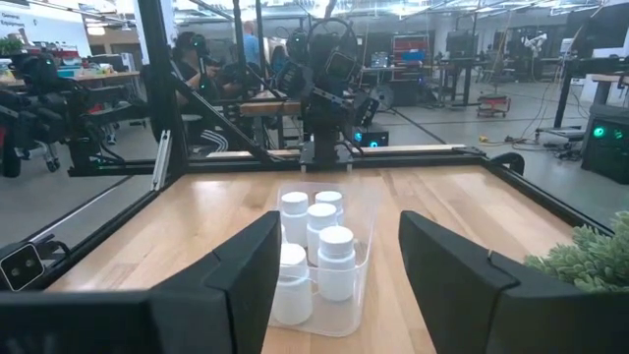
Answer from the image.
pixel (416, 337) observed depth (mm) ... 295
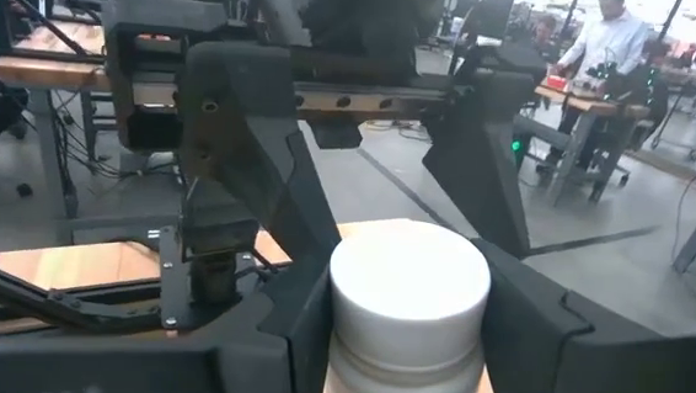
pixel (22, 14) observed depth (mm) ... 1581
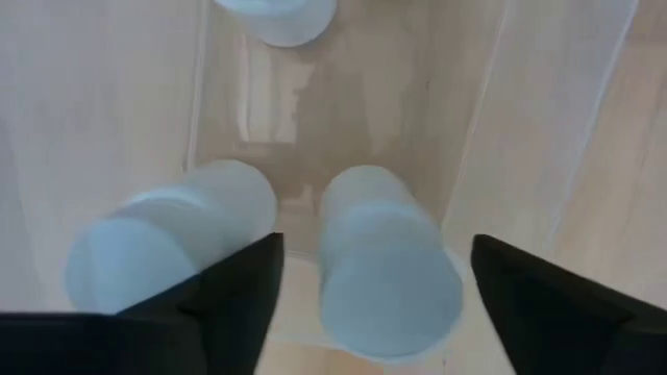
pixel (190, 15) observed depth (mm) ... 135
